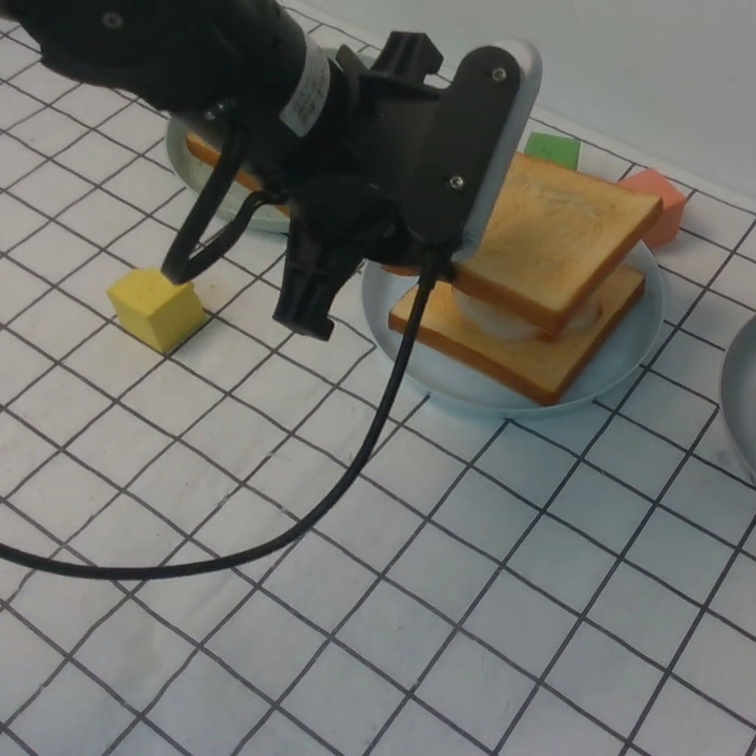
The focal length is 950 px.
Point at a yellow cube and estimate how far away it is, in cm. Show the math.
Position in the image: (160, 311)
Edges: (131, 271), (184, 341)
Apparent size = √((184 - 131)² + (341 - 271)²) = 88 px
True size ≈ 5.1 cm
Depth = focal length × true size / apparent size = 950 × 5.1 / 88 = 55.1 cm
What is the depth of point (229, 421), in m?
0.55
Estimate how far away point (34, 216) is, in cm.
65.1
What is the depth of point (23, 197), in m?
0.66
